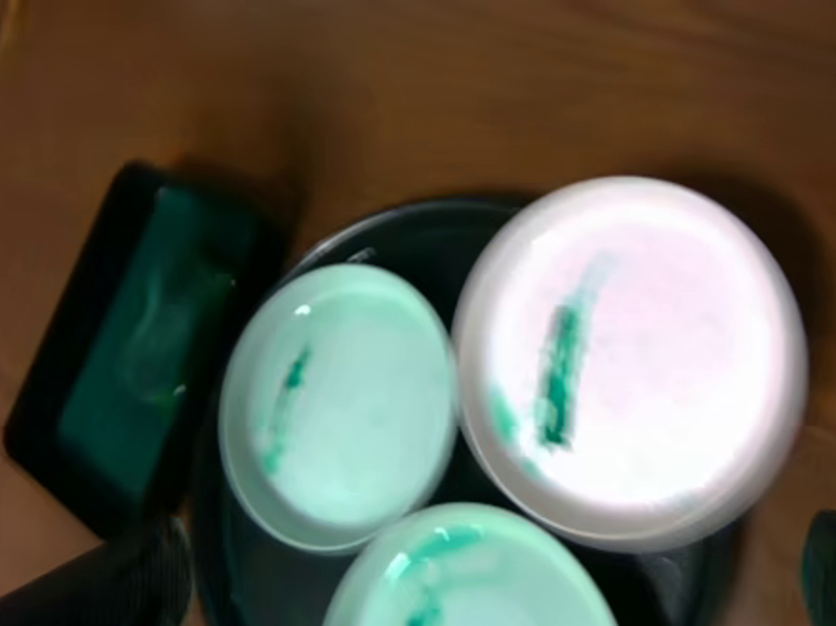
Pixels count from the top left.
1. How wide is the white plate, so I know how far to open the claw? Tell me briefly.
Maybe 18.3cm.
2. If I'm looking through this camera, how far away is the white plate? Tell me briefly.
Somewhere near 32.0cm.
